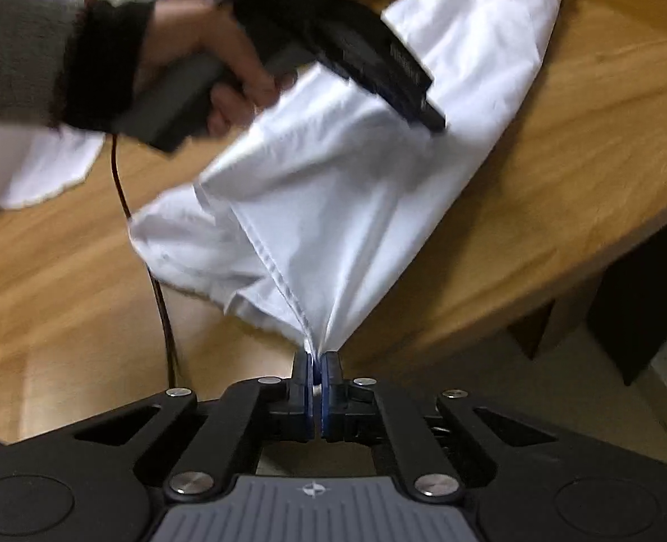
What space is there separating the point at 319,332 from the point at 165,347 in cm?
12.7

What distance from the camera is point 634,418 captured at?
72.7 centimetres

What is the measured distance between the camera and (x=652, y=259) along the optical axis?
23.84 inches

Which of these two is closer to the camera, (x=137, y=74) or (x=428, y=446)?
(x=428, y=446)

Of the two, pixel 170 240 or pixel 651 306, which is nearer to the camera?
pixel 170 240

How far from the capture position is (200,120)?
0.199 m

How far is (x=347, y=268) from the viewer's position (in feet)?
0.614

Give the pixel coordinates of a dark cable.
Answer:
(159, 289)

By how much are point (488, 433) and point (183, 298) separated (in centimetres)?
23.1

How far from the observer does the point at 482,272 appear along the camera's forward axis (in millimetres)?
224

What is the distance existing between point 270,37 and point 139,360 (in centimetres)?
20.5

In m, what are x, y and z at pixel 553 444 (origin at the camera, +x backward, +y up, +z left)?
(-0.062, -0.031, -0.039)

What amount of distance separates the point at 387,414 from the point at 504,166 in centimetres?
24.1

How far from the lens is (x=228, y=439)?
69 mm

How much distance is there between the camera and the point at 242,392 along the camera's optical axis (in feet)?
0.299

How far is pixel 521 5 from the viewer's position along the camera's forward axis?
0.360 m

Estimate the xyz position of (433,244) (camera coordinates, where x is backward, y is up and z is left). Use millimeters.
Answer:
(-243, 16, -59)

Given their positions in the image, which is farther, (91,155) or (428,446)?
(91,155)
